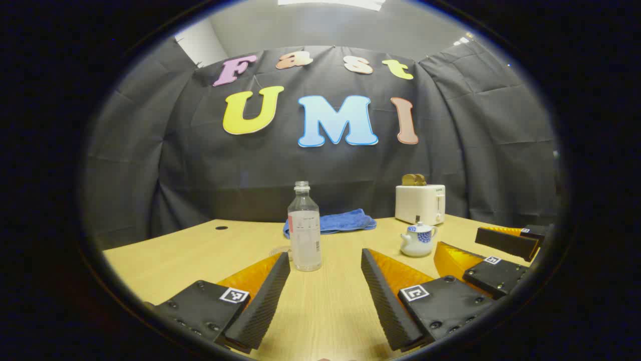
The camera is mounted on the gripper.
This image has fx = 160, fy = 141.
Measured from the camera, point [445, 167] is 738 mm away.
Looking through the camera, point [350, 154] is about 720 mm away.
Point [257, 118] sits 720 mm from the camera.
The z-distance from the camera to point [312, 108] is 718 mm.
As far as I can tell, point [449, 153] is 743 mm from the camera.
Measured from the camera, point [198, 198] is 708 mm away.
Point [300, 236] is at a depth of 306 mm.
